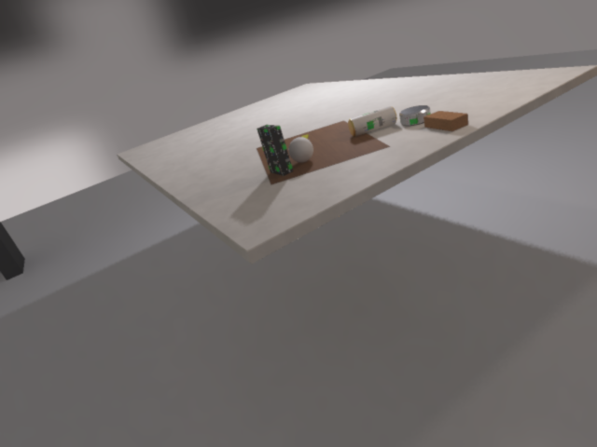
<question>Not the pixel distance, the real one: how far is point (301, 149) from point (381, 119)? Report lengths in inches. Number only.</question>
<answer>10.6</answer>
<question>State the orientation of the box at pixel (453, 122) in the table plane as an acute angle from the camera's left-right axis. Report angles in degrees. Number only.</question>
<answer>66</answer>
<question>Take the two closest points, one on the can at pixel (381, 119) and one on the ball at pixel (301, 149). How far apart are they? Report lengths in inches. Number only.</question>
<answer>5.8</answer>
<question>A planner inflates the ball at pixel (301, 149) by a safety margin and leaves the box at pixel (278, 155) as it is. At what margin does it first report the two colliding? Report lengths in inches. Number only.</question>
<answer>1.0</answer>
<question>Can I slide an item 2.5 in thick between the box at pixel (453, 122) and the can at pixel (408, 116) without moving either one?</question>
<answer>no</answer>
